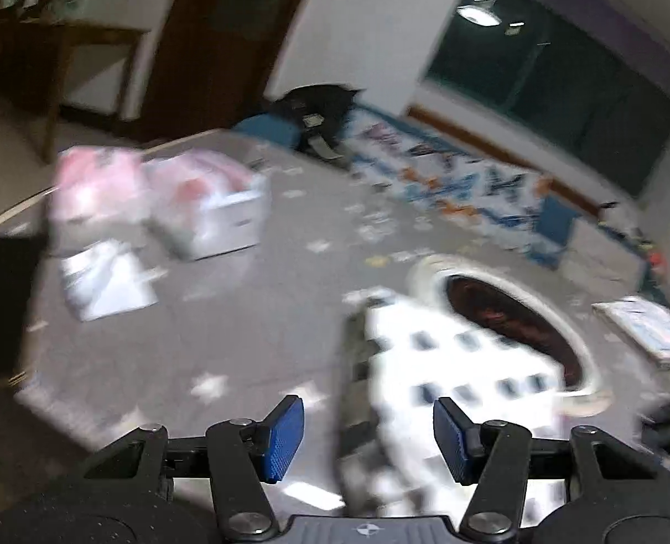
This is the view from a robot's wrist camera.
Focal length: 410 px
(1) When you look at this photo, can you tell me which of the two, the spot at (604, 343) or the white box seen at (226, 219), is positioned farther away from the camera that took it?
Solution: the spot at (604, 343)
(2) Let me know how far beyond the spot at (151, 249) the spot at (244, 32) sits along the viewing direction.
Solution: 179.4 centimeters
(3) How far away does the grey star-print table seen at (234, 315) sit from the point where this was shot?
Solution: 32.9 centimeters
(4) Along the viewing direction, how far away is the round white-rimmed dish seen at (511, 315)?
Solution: 54.1 centimeters
